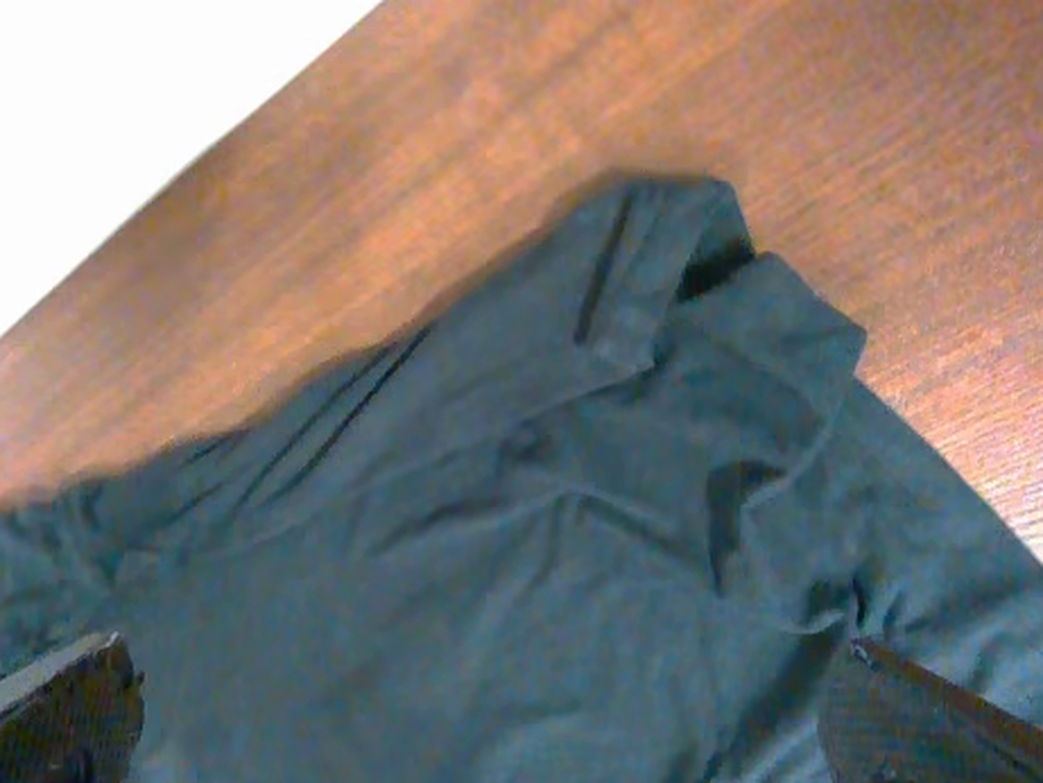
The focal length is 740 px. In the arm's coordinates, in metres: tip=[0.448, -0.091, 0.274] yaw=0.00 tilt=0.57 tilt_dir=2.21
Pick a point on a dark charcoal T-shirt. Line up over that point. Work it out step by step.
Dark charcoal T-shirt: at (483, 591)
Going straight down, the gripper lands at: (692, 490)
Error right in the image ≈ -0.110 m
Error up in the image ≈ -0.059 m
Image right, in the arm's axes = (cos(yaw), sin(yaw)) = (cos(0.00), sin(0.00)) = (1.000, 0.000)
Image up, in the arm's axes = (-sin(yaw), cos(yaw)) = (0.000, 1.000)
Move = error right × image right + error up × image up = -0.110 × (1.000, 0.000) + (-0.059) × (0.000, 1.000) = (-0.110, -0.059) m
Target = tip + move = (0.448, -0.091) + (-0.110, -0.059) = (0.338, -0.150) m
Length of the move = √((-0.110)² + (-0.059)²) = 0.125 m
Lined up to begin with (within 0.02 m)? 0.125 ≥ 0.02, so no
